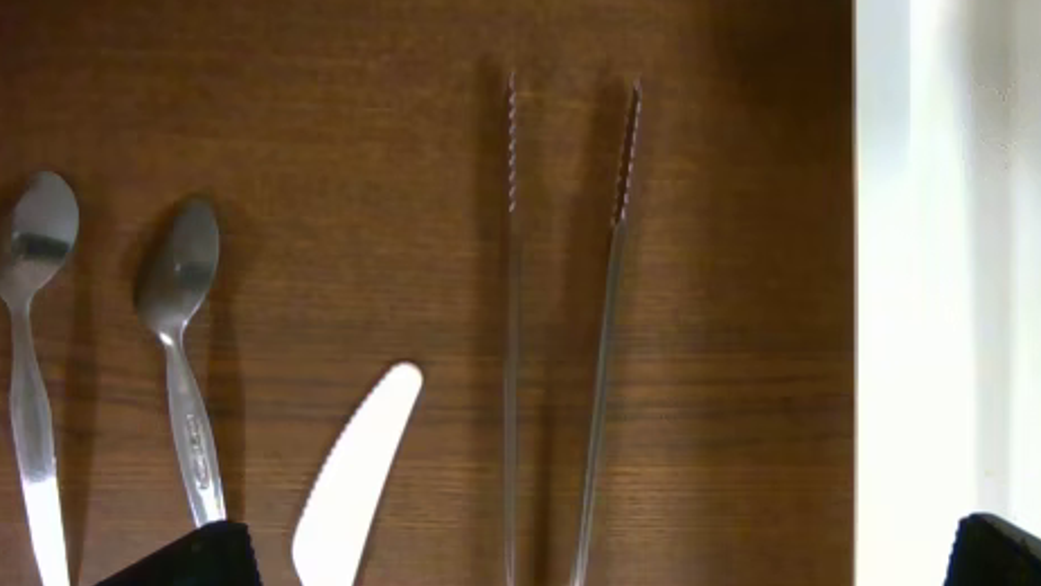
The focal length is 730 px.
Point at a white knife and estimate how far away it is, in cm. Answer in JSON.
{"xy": [327, 546], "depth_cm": 23.7}
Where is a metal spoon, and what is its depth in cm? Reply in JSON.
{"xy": [179, 276], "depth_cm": 23.3}
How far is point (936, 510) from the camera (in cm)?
25.6
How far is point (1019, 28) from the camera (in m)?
0.250
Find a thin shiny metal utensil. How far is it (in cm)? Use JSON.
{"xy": [28, 244], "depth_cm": 22.9}
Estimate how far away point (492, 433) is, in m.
0.243
